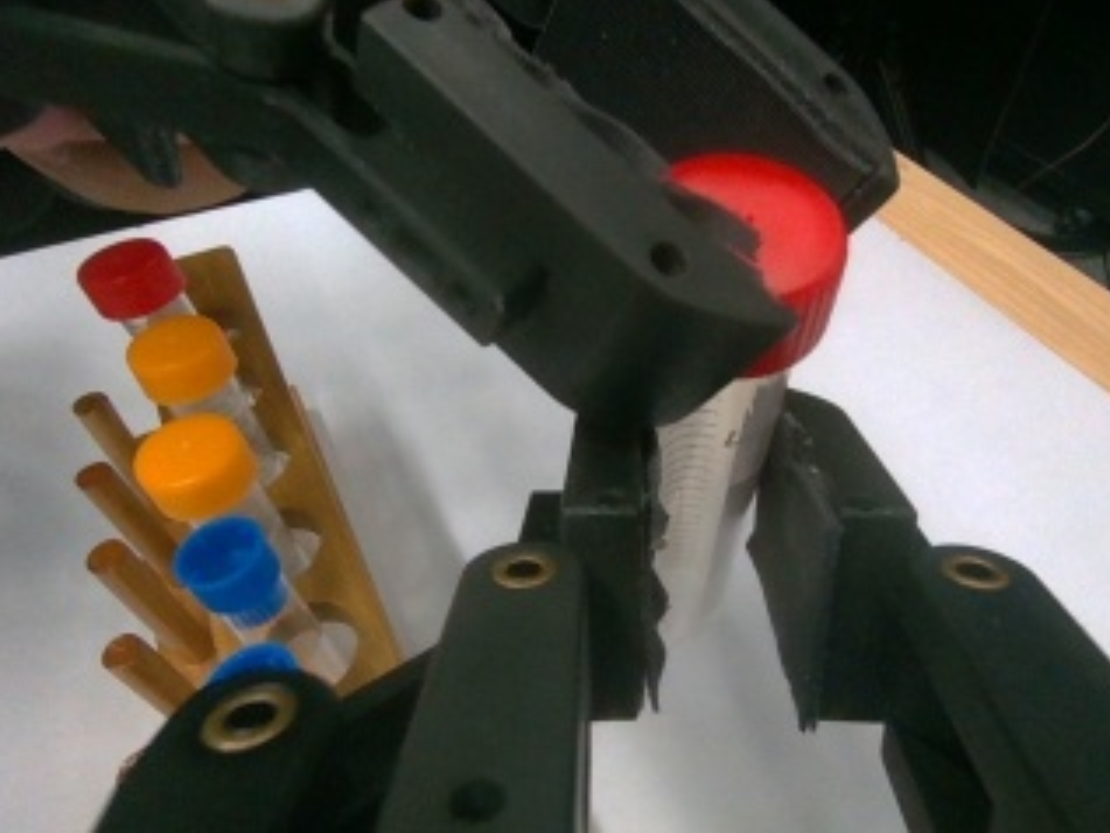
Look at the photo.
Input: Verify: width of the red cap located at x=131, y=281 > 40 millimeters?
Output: No.
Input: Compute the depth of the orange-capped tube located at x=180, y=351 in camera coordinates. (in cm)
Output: Depth: 17.3 centimeters.
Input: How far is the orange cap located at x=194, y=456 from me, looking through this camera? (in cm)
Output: Depth: 15.2 centimeters.
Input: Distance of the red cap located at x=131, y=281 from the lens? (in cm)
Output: Estimated at 18.0 centimeters.
